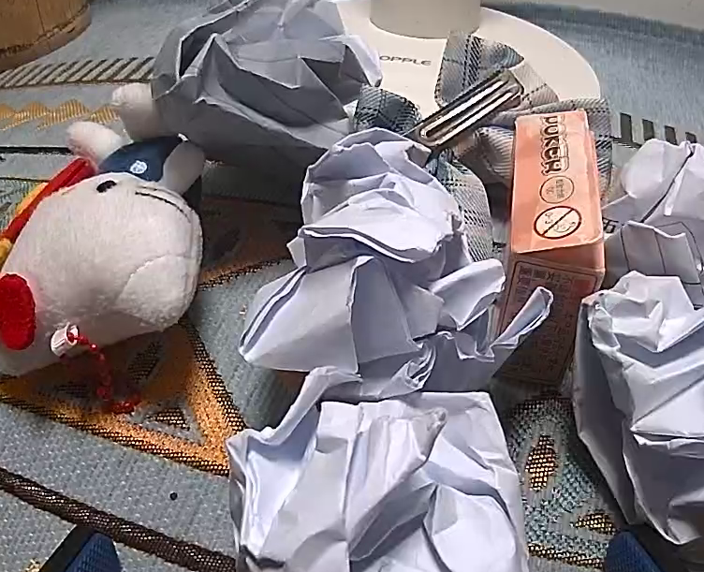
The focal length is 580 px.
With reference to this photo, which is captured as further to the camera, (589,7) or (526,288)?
(589,7)

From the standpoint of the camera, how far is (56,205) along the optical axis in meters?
0.12

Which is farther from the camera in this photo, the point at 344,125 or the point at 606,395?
the point at 344,125

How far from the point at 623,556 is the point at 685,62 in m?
0.28

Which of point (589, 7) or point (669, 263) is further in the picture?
point (589, 7)

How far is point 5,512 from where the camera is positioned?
0.11m

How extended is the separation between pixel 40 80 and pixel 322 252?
0.26 metres

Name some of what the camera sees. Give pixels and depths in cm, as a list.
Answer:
- pink box [555, 227]: 10.8 cm
- white plush toy [106, 264]: 11.4 cm
- crumpled white paper ball [379, 556]: 7.5 cm

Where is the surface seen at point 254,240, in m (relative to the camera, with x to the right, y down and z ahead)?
(-0.029, -0.014, 0.170)

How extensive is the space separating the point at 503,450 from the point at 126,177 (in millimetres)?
103

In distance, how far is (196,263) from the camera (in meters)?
0.12

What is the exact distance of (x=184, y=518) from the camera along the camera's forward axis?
4.39 inches

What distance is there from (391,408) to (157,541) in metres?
0.06

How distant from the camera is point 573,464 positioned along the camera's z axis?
11.9 cm

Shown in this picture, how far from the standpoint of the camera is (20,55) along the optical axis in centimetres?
29.0

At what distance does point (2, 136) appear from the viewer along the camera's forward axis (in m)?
0.23

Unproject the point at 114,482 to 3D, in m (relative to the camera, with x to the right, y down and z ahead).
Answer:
(-0.054, 0.043, 0.117)

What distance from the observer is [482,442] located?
8.9cm
